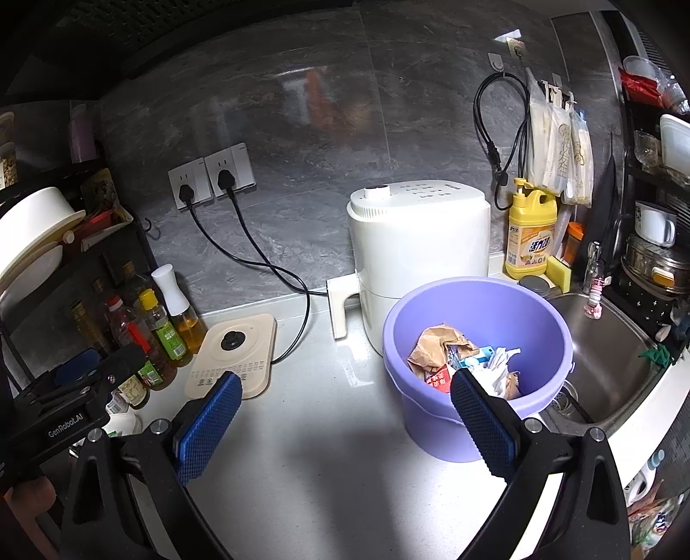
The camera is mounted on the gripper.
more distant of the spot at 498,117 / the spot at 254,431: The spot at 498,117
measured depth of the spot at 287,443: 12.9 inches
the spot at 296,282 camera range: 22.5 inches
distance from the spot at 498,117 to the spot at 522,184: 6.4 inches
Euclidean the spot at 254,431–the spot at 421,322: 11.5 inches
